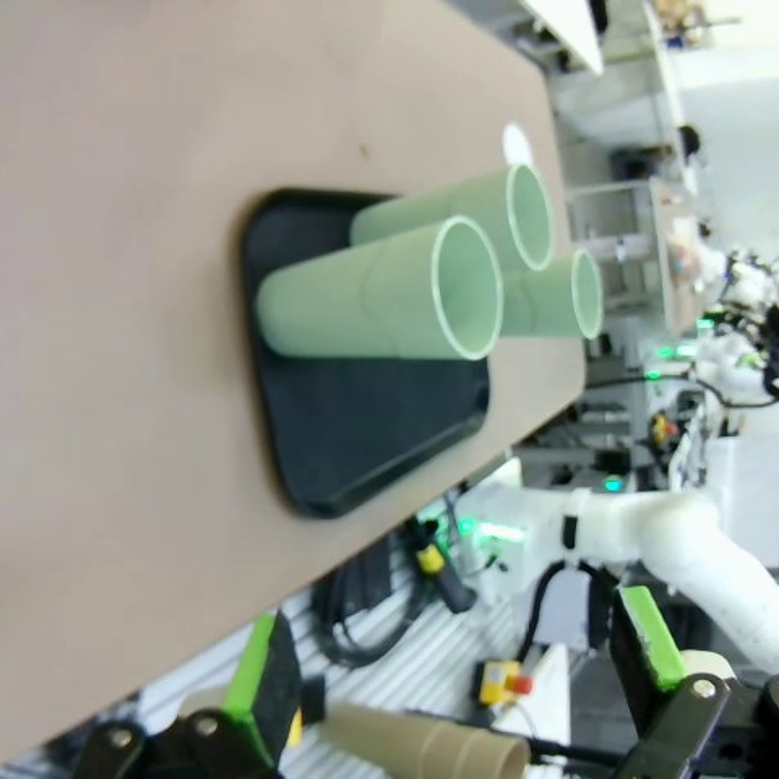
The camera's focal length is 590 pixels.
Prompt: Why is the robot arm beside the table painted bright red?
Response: It isn't red; the arm beside the table is white.

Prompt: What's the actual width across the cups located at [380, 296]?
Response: ~7.3 cm.

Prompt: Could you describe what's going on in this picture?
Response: A tabletop holds a black tray and some pale green cups, seen from a tilted view. The dark gripper fingers with bright green pads show at the bottom, and a white robot arm stands beside the table. Behind it is a busy, lab-like room with more equipment and glowing green lights.

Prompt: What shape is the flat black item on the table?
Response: A rectangle with rounded corners.

